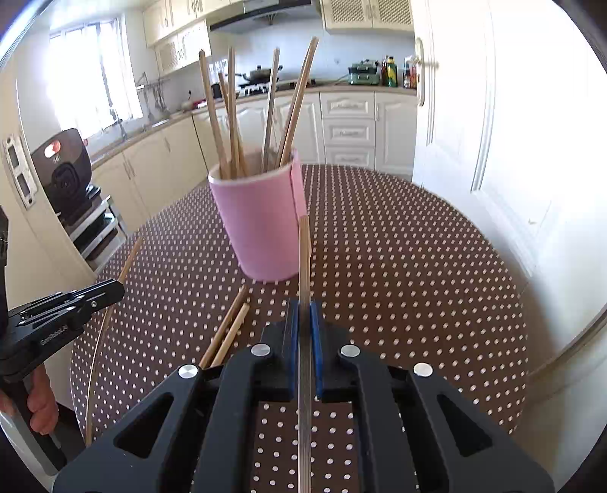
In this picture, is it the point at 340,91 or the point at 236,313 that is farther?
the point at 340,91

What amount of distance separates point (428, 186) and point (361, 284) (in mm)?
601

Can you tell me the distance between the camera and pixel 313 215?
29.9cm

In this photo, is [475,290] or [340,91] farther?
[340,91]

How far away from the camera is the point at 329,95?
1.378 metres

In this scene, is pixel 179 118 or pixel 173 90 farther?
pixel 173 90

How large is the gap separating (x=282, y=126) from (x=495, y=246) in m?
1.682

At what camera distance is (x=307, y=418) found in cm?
9.0

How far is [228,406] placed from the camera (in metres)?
0.053

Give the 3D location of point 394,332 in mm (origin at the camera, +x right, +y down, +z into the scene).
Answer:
(73, 68, 168)

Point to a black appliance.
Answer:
(64, 171)

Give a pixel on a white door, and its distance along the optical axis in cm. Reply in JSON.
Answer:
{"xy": [474, 132], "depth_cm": 33.1}

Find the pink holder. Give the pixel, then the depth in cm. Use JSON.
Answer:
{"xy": [262, 228], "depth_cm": 18.3}

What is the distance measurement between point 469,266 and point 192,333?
11.13 inches

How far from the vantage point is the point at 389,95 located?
4.132 ft

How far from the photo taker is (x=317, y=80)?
167.4 centimetres

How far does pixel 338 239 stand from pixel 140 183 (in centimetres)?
165.3

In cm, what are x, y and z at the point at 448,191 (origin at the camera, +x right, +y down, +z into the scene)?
(37.3, -14.3, 50.5)

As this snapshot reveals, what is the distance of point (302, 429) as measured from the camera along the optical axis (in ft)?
0.286

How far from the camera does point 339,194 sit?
332mm
